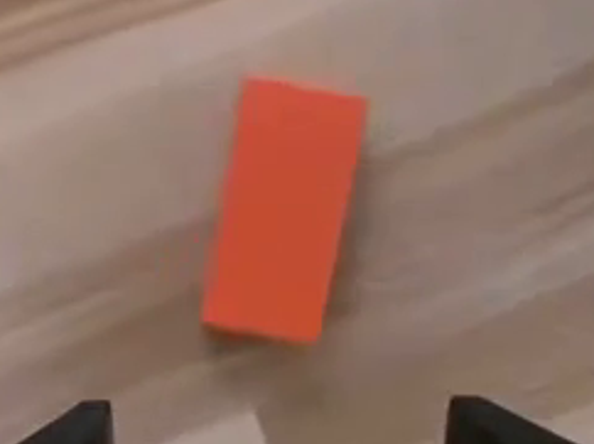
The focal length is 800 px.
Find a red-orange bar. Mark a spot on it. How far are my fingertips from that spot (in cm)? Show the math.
Where the fingertips would meet: pixel (290, 429), depth ≈ 10.9 cm
Red-orange bar: pixel (288, 212), depth ≈ 19.0 cm
Ahead = object depth − fingertip depth = 19.0 − 10.9 = 8.1 cm
Right of the fingertips ≈ 0.7 cm
Down from the fingertips ≈ -3.8 cm
Distance = √(ahead² + right² + down²) = √(8.1² + 0.7² + (-3.8)²) = 9.0 cm
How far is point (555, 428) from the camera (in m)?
0.213
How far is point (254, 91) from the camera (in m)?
0.187
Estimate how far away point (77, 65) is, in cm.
20.2
